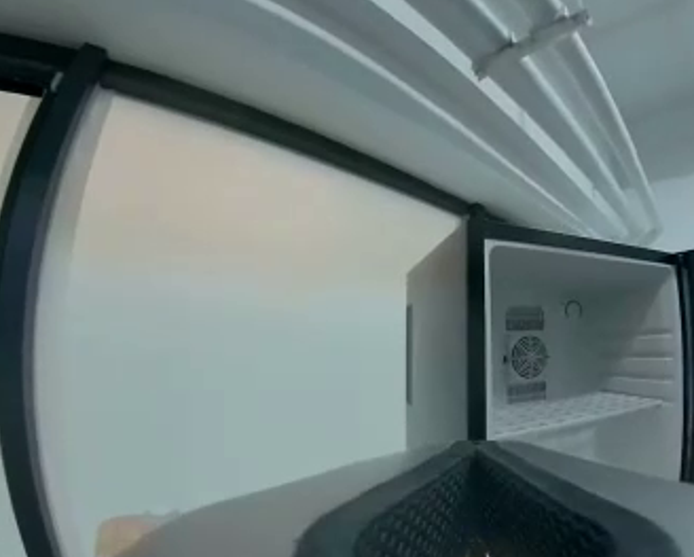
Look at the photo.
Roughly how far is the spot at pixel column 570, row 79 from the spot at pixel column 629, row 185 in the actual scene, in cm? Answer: 113.0 centimeters
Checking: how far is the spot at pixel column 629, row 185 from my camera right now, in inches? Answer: 55.8 inches
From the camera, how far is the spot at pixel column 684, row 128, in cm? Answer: 166.1 centimeters
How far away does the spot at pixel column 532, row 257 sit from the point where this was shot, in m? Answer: 0.363 meters
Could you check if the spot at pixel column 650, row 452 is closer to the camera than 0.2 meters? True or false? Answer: false
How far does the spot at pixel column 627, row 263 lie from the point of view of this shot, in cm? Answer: 34.4 centimeters
